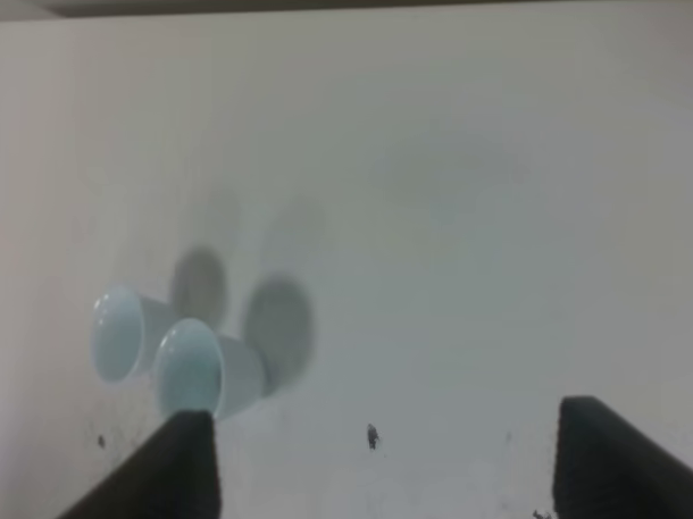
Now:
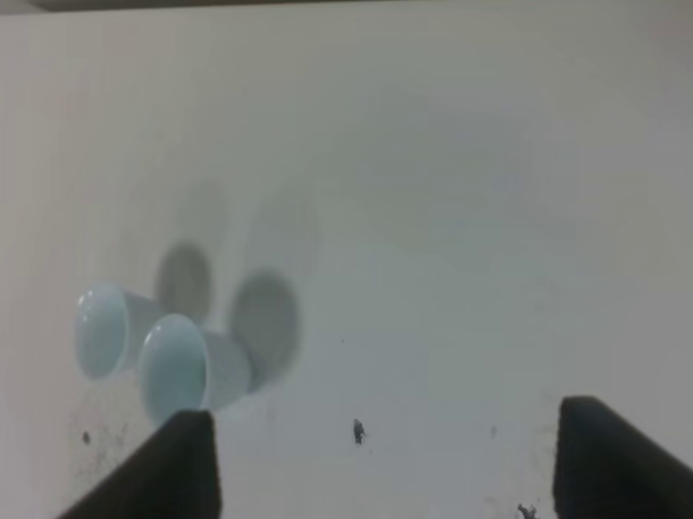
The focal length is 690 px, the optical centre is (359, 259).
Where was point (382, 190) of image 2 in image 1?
[396, 195]
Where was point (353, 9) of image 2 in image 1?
[368, 16]
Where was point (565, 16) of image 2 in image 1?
[579, 21]
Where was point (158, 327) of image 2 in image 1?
[173, 331]
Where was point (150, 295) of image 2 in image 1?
[165, 300]
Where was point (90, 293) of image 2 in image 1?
[106, 297]
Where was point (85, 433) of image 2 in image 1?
[100, 437]
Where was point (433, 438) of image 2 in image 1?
[447, 443]
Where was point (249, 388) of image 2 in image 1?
[263, 392]
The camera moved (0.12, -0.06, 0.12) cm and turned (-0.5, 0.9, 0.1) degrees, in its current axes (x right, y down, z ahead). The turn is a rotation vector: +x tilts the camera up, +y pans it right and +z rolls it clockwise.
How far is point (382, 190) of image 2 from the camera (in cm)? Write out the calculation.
Match in image 1: (396, 195)
Lens distortion: small
Corrected for the turn = (396, 195) rotated by (0.5, -0.9, -0.1) degrees = (385, 189)
Parallax in x = 385 − 382 = 3 px, too small to triangulate
Depth by eye ≈ 30.8 cm
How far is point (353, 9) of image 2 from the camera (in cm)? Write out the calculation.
Match in image 1: (368, 16)
Lens distortion: small
Corrected for the turn = (368, 16) rotated by (0.5, -0.9, -0.1) degrees = (357, 9)
Parallax in x = 357 − 353 = 4 px, too small to triangulate
Depth by eye ≈ 32.9 cm
